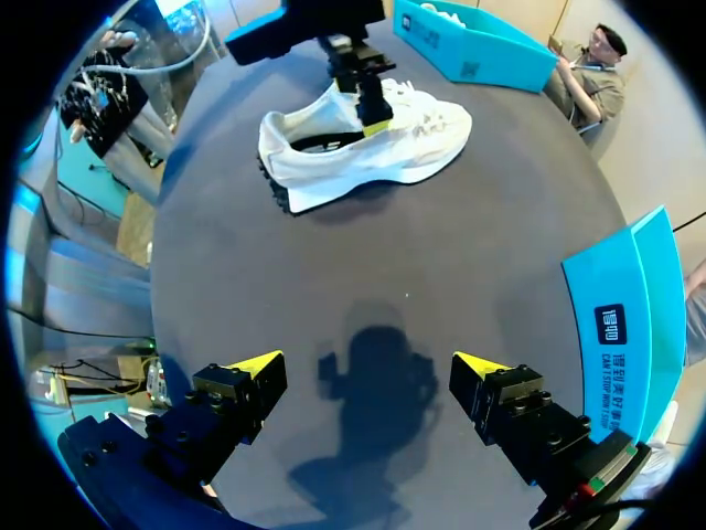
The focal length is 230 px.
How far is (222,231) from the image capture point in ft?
0.923

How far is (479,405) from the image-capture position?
3.16 inches

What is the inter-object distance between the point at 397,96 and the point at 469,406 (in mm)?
311

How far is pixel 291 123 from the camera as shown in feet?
0.712

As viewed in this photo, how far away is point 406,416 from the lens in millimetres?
227

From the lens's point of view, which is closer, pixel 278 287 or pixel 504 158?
pixel 278 287

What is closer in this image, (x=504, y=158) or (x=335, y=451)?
(x=335, y=451)

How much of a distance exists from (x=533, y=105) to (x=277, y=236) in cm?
61.7

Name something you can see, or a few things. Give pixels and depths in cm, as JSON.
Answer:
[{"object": "white shoe", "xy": [375, 155], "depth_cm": 22.7}]

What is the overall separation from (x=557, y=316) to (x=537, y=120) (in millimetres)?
412

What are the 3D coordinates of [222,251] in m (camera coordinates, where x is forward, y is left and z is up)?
(0.275, 0.202, 0.028)

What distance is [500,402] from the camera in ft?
0.216

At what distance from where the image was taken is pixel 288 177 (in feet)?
0.729

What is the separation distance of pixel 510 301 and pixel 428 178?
194 mm

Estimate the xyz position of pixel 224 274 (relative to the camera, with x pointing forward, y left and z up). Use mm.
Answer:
(267, 192, -4)

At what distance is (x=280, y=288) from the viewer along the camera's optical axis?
0.262 m

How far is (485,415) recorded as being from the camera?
0.073m

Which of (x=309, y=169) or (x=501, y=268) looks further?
(x=501, y=268)
